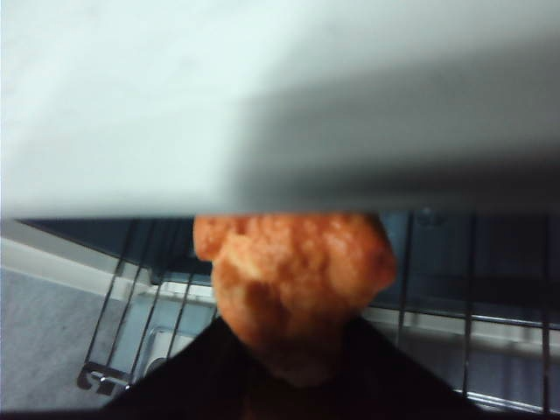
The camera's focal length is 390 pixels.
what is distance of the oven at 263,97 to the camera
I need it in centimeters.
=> roughly 5.7cm
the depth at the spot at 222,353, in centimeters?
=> roughly 8.5cm
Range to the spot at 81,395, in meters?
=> roughly 0.334m
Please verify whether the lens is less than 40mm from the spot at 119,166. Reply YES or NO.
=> NO
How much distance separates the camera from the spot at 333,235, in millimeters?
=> roughly 82mm
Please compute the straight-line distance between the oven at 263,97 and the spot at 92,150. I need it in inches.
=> roughly 1.3in
